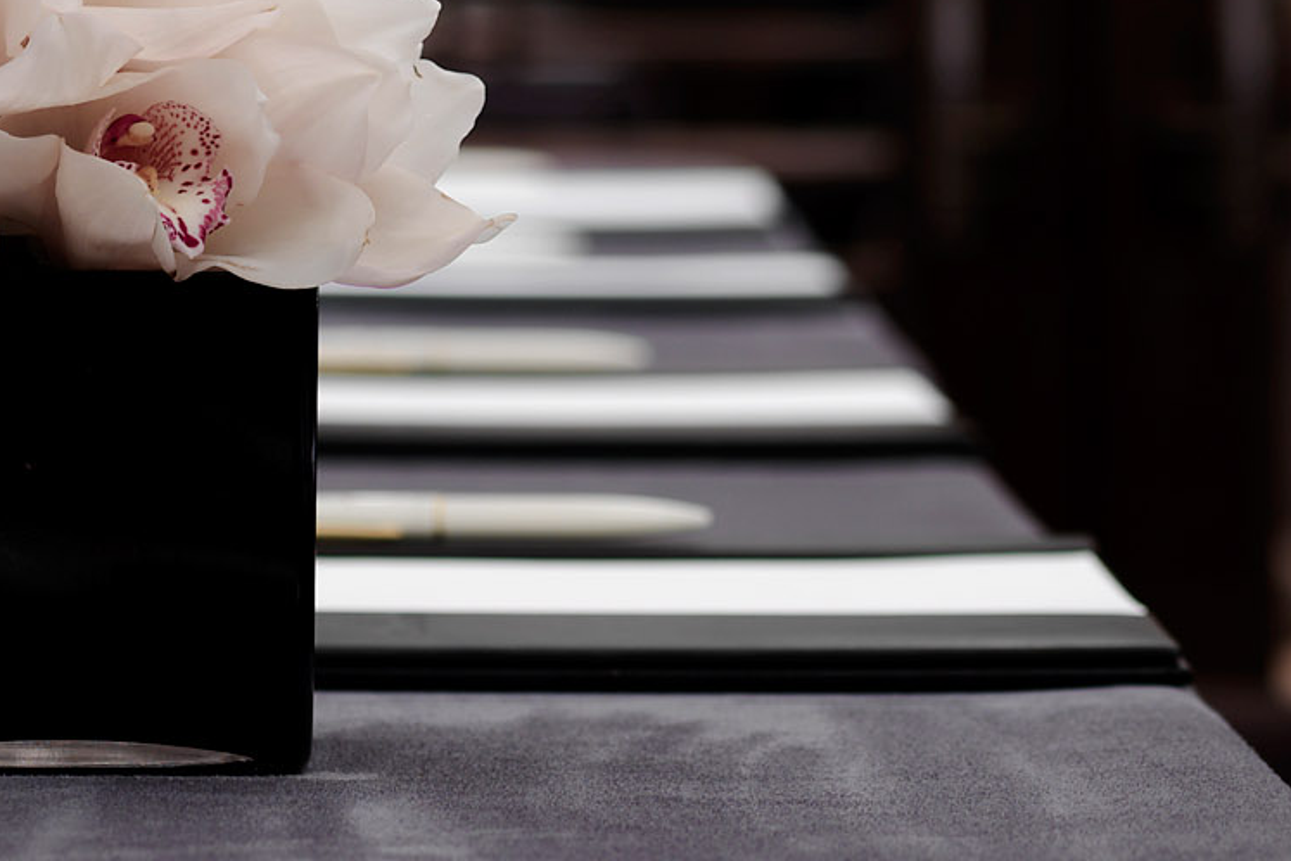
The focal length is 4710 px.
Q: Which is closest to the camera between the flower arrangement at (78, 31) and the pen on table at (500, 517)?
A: Going with the flower arrangement.
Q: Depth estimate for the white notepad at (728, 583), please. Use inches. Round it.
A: The white notepad at (728, 583) sits about 54 in away.
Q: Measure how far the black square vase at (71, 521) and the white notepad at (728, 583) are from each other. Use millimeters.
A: I'd say 288 mm.
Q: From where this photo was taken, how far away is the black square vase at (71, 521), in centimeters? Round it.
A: I'd say 114 cm.
